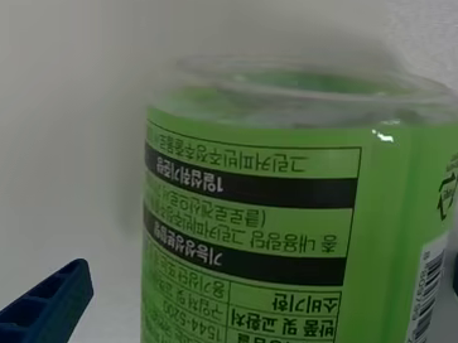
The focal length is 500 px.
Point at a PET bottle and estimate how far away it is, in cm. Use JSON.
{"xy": [299, 315], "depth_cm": 7.8}
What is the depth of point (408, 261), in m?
0.08
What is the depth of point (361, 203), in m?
0.07
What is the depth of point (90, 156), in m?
0.14
